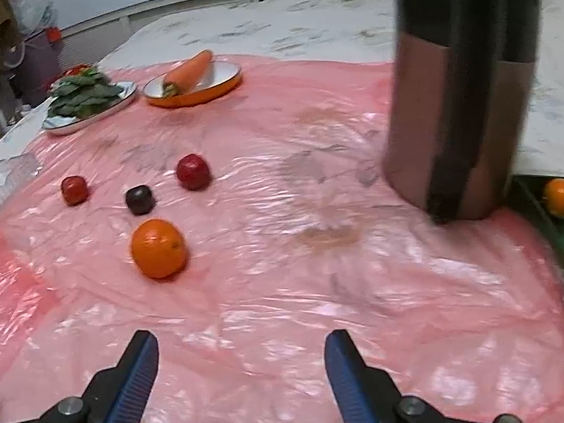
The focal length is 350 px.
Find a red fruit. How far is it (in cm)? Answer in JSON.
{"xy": [192, 171], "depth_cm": 33.2}
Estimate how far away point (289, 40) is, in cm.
70.4
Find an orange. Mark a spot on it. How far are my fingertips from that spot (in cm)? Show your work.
Where the fingertips would meet: pixel (244, 341), depth ≈ 12.9 cm
Orange: pixel (157, 244), depth ≈ 25.6 cm
Ahead = object depth - fingertip depth = 25.6 - 12.9 = 12.7 cm
Right of the fingertips ≈ -6.3 cm
Down from the fingertips ≈ -3.7 cm
Total distance = sqrt(ahead^2 + right^2 + down^2) = sqrt(12.7^2 + (-6.3)^2 + (-3.7)^2) = 14.7 cm
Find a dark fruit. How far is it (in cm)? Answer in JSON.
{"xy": [137, 198], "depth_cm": 32.3}
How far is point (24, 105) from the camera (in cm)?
170.4
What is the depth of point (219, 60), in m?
0.607
